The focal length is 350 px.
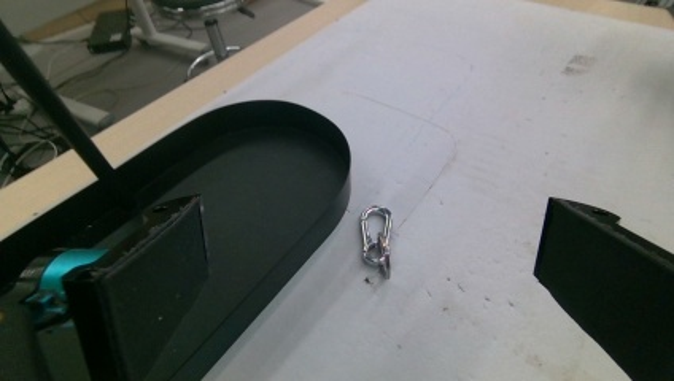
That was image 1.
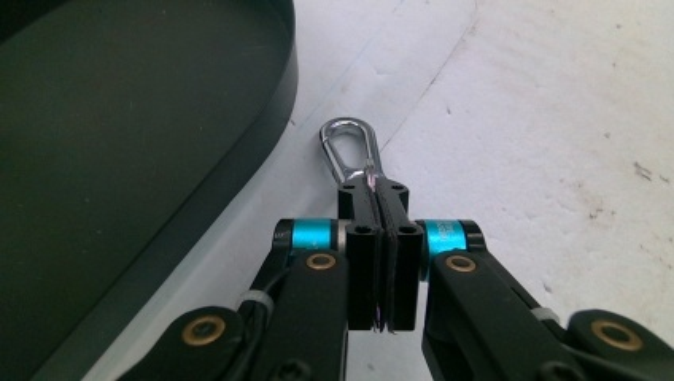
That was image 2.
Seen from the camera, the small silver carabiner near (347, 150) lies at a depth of 0.148 m.
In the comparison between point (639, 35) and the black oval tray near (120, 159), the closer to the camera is the black oval tray near (120, 159).
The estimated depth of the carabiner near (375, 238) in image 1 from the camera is 0.245 m.
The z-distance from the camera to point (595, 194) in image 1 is 0.262 m.
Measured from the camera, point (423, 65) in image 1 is 0.387 m away.
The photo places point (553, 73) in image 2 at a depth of 0.168 m.
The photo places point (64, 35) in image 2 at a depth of 0.158 m.
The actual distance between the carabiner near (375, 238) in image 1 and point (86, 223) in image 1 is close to 0.209 m.
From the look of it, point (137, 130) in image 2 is 0.144 m from the camera.
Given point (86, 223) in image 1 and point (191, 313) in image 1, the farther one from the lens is point (86, 223) in image 1.
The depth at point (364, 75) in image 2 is 0.161 m.
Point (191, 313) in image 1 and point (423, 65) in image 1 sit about 0.336 m from each other.
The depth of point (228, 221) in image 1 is 0.257 m.
